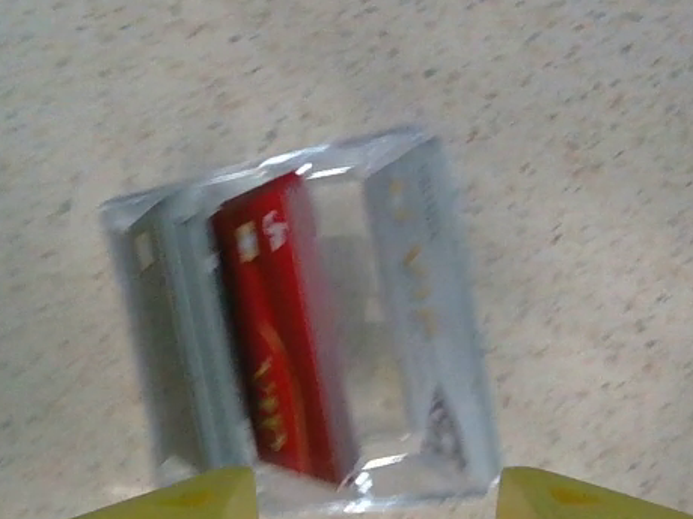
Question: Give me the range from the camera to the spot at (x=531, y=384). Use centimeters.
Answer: roughly 21.7 centimeters

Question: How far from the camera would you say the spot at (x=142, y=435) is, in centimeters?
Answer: roughly 23.1 centimeters

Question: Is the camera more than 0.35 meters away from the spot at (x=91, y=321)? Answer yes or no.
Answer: no

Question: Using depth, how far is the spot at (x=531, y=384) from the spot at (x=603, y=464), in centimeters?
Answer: roughly 4.1 centimeters

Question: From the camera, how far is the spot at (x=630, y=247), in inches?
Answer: roughly 8.4 inches

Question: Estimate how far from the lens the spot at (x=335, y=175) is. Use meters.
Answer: roughly 0.222 meters

